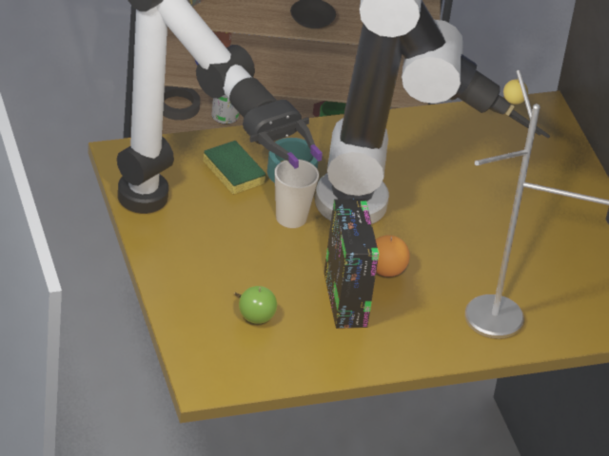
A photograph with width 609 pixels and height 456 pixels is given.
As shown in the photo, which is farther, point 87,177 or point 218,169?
point 87,177

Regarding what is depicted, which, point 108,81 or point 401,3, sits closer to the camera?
point 401,3

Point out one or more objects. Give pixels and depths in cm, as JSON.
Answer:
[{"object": "box", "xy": [351, 263], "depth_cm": 442.3}, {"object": "cup", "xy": [294, 192], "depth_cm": 464.7}]

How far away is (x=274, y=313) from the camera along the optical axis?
14.765 ft

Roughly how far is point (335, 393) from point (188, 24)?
0.704 meters

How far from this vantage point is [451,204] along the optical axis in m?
4.815

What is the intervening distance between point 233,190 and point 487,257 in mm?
499

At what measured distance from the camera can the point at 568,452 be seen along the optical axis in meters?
5.307

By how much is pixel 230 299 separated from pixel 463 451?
3.926 feet

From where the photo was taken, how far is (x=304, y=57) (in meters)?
6.022

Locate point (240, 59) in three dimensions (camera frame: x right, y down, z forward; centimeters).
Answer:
(-11.6, -30.4, 451.5)

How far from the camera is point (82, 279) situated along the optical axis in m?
5.884

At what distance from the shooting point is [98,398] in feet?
18.377

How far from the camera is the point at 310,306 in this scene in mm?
4565

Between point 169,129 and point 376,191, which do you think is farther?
point 169,129

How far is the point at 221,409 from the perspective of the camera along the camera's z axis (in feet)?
14.306

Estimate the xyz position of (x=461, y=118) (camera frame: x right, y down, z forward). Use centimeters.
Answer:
(31.5, -22.0, 501.6)

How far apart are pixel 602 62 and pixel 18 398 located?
4.332 ft
